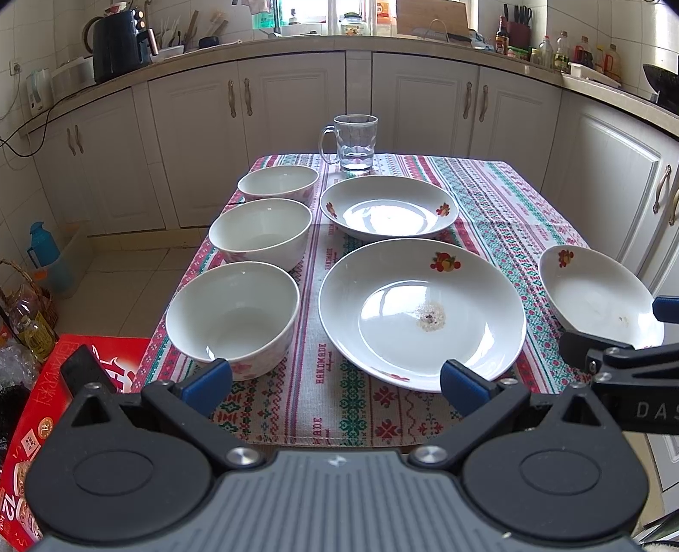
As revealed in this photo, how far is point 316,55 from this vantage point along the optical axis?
0.882 m

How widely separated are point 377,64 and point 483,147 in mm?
502

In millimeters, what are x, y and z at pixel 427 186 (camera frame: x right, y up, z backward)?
(130, 133, -450)

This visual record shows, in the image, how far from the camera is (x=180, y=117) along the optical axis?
0.995 metres

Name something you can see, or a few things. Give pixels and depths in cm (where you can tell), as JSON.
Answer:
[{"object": "glass mug", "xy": [355, 143]}, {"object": "red box", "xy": [35, 422]}, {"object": "patterned tablecloth", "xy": [322, 405], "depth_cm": 22.5}]

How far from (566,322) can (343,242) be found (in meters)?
0.268

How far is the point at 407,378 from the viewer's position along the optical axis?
0.235 metres

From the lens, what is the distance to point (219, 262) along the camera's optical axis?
37.2cm

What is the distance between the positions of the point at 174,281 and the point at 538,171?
1.578 m

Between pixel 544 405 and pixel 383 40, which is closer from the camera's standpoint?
pixel 544 405

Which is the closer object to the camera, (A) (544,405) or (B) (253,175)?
(A) (544,405)

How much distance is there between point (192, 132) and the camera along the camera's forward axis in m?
1.040

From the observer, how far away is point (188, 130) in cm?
103.2

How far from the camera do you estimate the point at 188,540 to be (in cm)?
3.3

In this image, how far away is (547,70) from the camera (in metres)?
0.795

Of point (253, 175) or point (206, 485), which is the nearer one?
point (206, 485)

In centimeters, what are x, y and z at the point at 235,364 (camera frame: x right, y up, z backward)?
(-7.0, -5.9, -20.2)

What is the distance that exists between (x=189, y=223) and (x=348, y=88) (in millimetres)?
869
